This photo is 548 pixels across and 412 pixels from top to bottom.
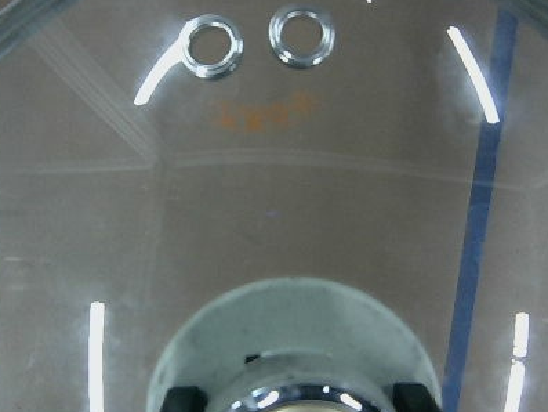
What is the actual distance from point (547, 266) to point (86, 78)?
0.24m

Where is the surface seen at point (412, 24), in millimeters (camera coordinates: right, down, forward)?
(63, -83, 295)

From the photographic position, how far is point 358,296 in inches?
6.26

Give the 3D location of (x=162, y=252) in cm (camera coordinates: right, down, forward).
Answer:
(-5.4, 2.2, 31.0)

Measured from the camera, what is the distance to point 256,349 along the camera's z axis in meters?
0.15

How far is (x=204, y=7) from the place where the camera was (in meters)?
0.27

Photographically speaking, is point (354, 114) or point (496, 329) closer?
point (354, 114)

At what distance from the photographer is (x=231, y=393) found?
14.1cm

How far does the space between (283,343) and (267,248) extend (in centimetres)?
15.4

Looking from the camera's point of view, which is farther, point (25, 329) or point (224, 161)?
point (25, 329)

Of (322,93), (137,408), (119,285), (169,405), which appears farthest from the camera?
(137,408)

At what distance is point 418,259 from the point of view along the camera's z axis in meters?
0.31

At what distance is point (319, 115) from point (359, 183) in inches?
1.45

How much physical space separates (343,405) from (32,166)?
0.22 meters

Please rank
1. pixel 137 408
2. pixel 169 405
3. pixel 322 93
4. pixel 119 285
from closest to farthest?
pixel 169 405
pixel 322 93
pixel 119 285
pixel 137 408

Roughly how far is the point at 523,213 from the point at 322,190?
0.10m

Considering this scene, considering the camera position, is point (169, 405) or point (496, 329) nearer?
point (169, 405)

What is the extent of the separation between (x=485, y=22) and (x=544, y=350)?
16.5 cm

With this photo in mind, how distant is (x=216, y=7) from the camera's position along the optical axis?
0.27 meters

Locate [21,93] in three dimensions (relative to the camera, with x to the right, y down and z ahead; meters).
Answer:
(-0.118, -0.053, 0.294)

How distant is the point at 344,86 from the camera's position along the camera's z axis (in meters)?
0.29

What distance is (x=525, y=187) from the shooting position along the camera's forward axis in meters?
0.32

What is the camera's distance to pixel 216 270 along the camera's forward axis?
305 millimetres
